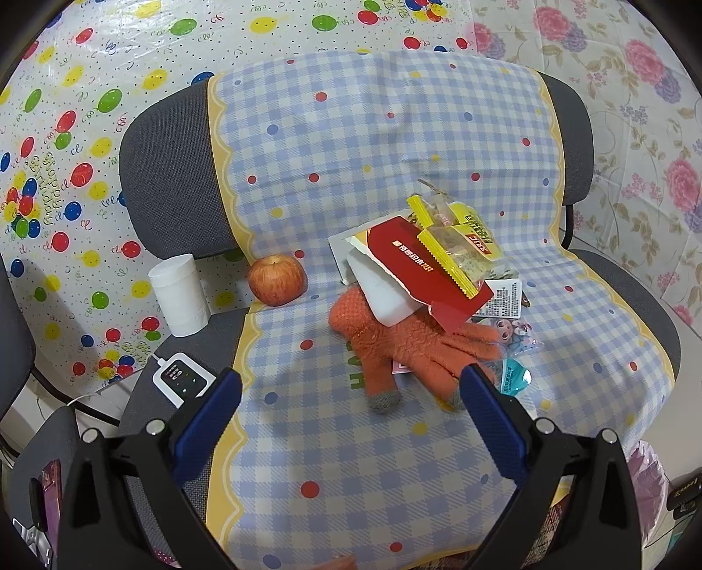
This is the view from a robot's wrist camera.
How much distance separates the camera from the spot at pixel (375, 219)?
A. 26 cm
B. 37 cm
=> B
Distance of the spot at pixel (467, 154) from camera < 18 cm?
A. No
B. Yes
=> A
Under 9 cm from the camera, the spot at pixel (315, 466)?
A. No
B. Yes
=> A
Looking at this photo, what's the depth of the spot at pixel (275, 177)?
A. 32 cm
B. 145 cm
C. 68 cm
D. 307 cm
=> A
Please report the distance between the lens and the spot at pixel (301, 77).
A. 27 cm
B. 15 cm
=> A
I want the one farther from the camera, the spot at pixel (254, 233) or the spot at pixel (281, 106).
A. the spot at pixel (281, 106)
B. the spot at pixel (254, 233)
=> B
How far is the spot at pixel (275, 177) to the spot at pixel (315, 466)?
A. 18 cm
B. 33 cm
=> B
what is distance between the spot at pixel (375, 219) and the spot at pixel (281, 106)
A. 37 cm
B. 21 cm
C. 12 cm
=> B
